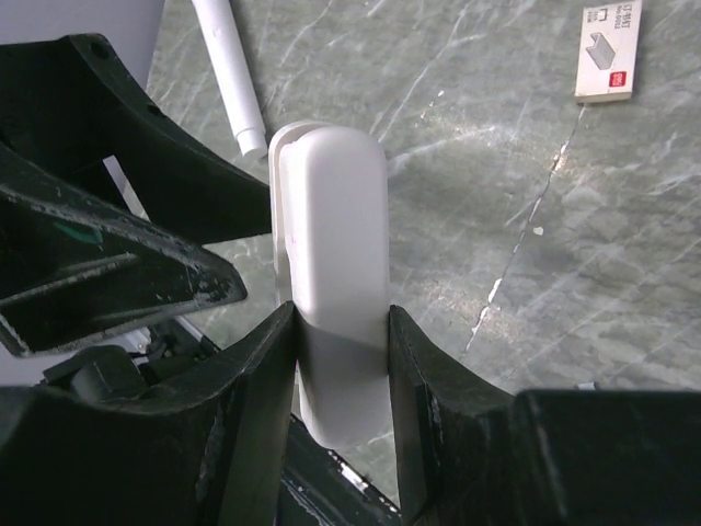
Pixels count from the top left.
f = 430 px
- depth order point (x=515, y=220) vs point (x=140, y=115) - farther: Point (x=515, y=220).
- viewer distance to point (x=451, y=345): 0.330 m.
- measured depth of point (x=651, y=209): 0.257 m.
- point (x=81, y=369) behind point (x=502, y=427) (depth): 0.343 m.
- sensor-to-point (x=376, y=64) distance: 0.359 m.
